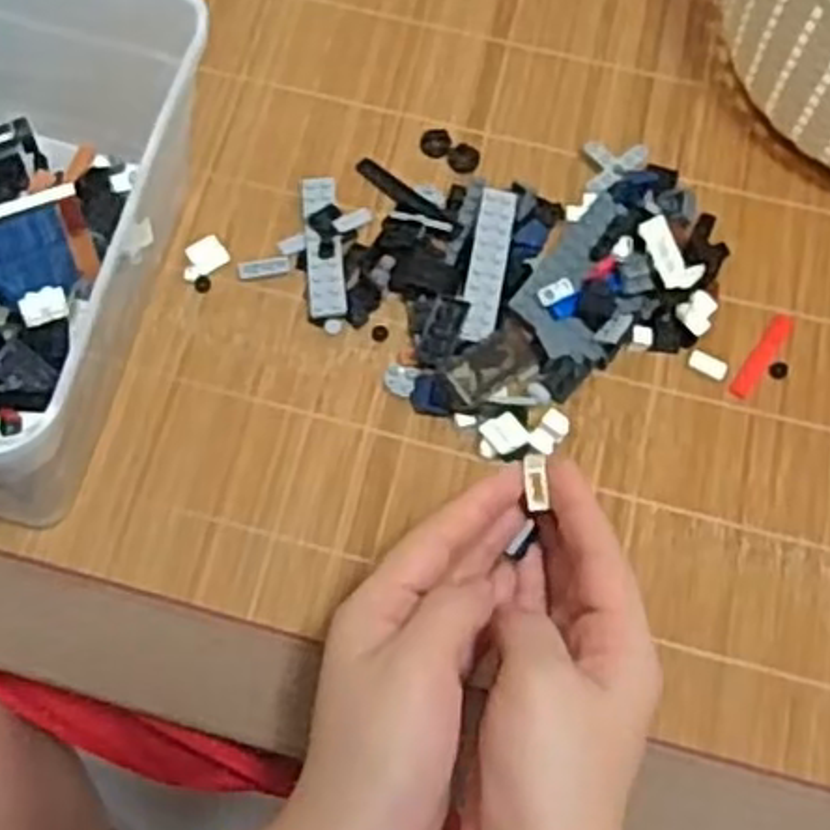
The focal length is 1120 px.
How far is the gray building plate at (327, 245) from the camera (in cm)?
52.0
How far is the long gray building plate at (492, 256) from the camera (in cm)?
51.1
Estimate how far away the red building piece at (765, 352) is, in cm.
50.1
